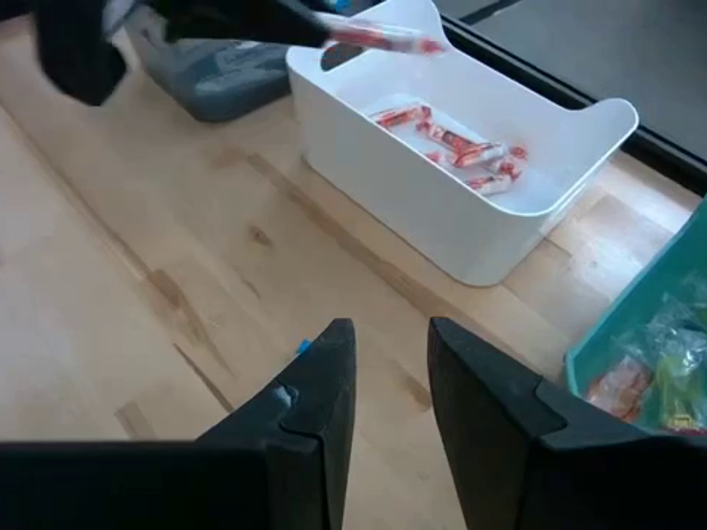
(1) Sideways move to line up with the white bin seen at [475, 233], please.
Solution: right by 5.4 cm
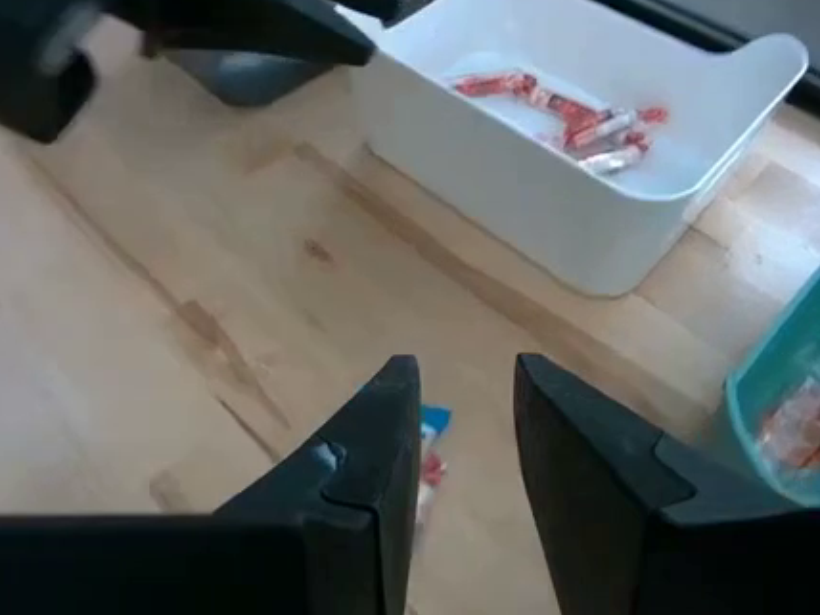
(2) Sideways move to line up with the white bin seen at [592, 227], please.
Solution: right by 6.0 cm
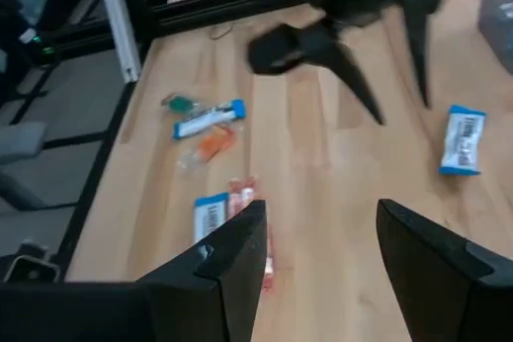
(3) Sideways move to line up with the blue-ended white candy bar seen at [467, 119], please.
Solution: right by 15.2 cm
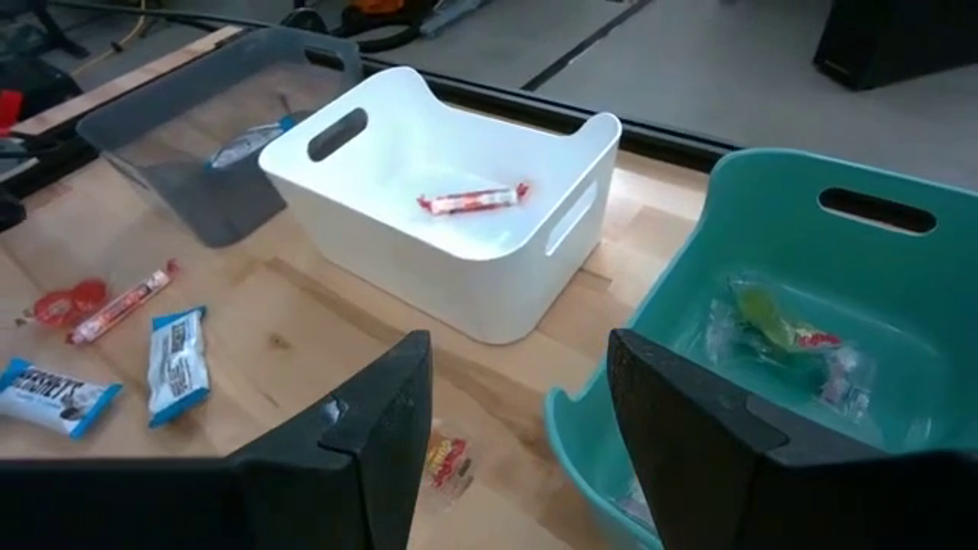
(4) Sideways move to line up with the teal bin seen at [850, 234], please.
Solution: right by 17.3 cm
